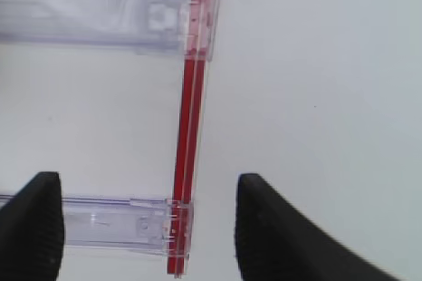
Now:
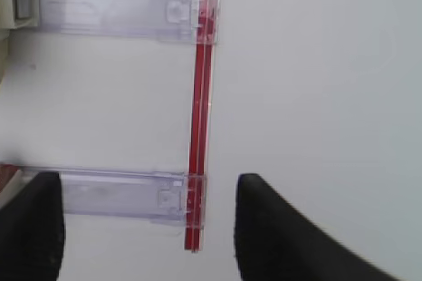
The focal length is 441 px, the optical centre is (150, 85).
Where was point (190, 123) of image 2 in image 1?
[176, 149]
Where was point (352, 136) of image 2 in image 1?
[371, 165]
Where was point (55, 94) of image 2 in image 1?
[6, 115]
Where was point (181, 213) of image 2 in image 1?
[163, 242]
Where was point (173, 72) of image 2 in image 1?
[155, 90]
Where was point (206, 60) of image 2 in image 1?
[197, 77]
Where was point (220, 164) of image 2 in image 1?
[211, 193]
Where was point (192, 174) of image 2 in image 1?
[176, 202]
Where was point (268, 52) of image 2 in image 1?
[277, 68]
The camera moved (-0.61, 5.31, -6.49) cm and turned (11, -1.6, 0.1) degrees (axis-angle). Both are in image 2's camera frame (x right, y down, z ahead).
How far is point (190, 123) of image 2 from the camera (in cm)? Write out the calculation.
Same point in image 1: (176, 149)
Lens distortion: small
Without the rotation = (176, 149) rotated by (-11, 1.6, -0.1) degrees = (190, 239)
Shift in y = 239 - 123 = 116 px
Pixels from centre = 239 - 85 = 154 px
Depth = (focal length × move down - pixels from centre × move ahead) / shift = (441 × 5.31 - 154 × (-6.49)) / 116 = (2341.71 - (-999.46)) / 116 = 3341.17 / 116 = 28.8 cm
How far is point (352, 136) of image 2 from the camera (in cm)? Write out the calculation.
Same point in image 1: (371, 165)
Lens distortion: small
Without the rotation = (371, 165) rotated by (-11, 1.6, -0.1) degrees = (400, 258)
Shift in y = 258 - 136 = 122 px
Pixels from centre = 258 - 85 = 173 px
Depth = (focal length × move down - pixels from centre × move ahead) / shift = (441 × 5.31 - 173 × (-6.49)) / 122 = (2341.71 - (-1122.77)) / 122 = 3464.48 / 122 = 28.4 cm
